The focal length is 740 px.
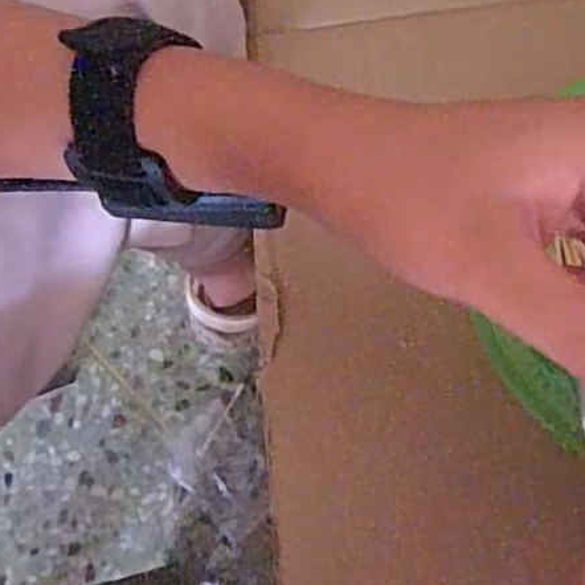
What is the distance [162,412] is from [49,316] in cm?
43.2

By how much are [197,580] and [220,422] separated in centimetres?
14.4

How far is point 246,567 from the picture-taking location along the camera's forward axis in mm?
758

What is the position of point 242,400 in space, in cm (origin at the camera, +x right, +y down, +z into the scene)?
(-4.8, 10.7, 78.6)

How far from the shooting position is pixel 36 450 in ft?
2.628

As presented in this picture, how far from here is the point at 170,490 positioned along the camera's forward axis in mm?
777

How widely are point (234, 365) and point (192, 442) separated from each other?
85 mm

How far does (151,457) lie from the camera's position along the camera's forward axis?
2.573 feet

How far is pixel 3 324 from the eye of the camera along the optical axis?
368 mm

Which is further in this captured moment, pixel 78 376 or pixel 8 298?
pixel 78 376

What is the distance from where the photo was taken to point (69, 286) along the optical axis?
1.217ft

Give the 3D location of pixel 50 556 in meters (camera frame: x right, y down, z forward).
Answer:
(-0.232, 0.252, 0.786)

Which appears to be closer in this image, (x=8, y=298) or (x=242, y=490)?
(x=8, y=298)

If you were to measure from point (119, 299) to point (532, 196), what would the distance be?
68.0 cm

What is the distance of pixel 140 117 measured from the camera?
22.5 centimetres

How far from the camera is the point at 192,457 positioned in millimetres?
779

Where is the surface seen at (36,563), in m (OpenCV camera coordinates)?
(-0.246, 0.258, 0.787)

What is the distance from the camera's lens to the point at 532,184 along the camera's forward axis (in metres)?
0.174

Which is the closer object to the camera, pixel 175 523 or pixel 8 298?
pixel 8 298

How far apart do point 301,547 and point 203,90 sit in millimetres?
204
